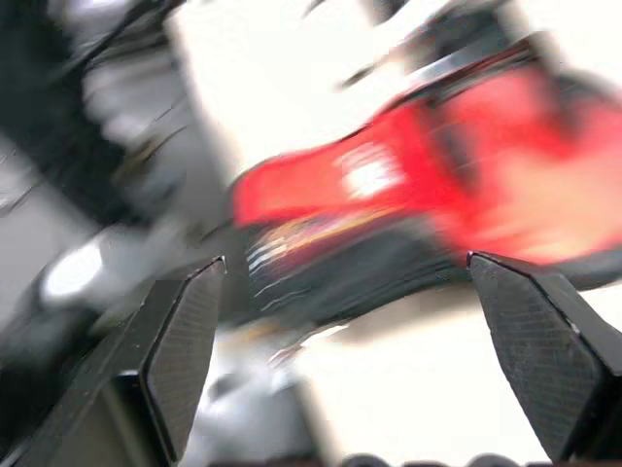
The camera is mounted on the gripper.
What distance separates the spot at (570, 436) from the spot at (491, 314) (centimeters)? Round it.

around 3 cm

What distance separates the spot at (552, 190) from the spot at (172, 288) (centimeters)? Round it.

around 25 cm

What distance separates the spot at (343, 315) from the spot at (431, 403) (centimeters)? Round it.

around 7 cm

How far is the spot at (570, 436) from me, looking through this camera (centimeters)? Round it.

around 7 cm

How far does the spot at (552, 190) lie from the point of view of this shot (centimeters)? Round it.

around 24 cm

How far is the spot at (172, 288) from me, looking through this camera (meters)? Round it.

around 0.08 m

